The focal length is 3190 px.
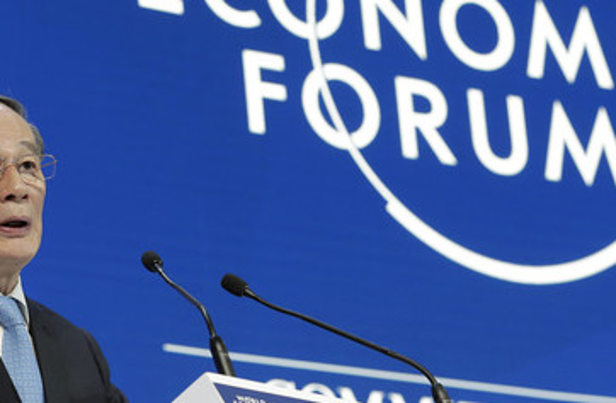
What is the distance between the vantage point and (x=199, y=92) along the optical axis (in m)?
8.46

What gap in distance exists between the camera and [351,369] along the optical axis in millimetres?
8288

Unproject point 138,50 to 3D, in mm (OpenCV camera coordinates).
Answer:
(-444, -397, 8366)

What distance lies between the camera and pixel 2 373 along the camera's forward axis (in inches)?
192

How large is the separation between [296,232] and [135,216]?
58 cm

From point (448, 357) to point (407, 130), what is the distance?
0.73 metres

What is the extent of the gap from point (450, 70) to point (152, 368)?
1765mm

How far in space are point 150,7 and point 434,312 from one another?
1.13m

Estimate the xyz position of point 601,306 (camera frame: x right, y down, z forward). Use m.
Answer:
(0.83, 0.30, 9.06)

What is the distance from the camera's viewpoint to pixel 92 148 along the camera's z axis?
8.05m

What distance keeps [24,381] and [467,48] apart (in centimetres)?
442

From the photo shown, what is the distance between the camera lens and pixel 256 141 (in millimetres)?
8515

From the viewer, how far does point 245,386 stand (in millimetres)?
3709

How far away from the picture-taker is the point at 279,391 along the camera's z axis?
12.5ft

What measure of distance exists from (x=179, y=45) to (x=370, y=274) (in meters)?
0.80

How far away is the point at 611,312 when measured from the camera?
9.06 m

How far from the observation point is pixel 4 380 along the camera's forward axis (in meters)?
4.85

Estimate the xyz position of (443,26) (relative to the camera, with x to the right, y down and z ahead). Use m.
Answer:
(0.39, -0.51, 9.23)
